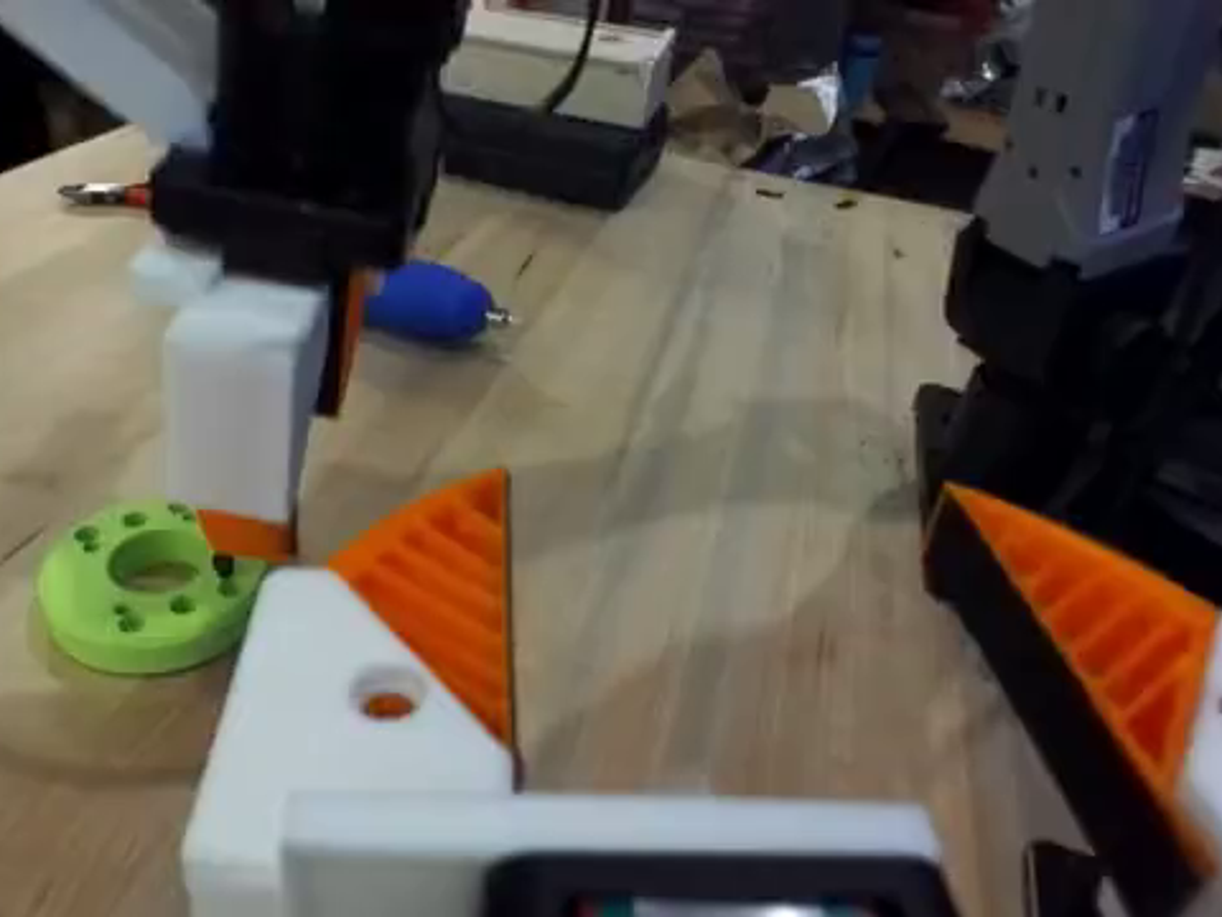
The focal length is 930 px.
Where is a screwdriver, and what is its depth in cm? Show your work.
Pixel: (436, 301)
Edges: (431, 346), (447, 266)
Apparent size = sqrt((447 - 431)**2 + (346 - 266)**2) = 82 px
Real size ~ 4.9 cm
Distance = focal length * real size / apparent size = 930 * 4.9 / 82 = 55.6 cm
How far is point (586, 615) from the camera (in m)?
0.398
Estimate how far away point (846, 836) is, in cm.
10.2
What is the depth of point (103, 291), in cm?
59.6
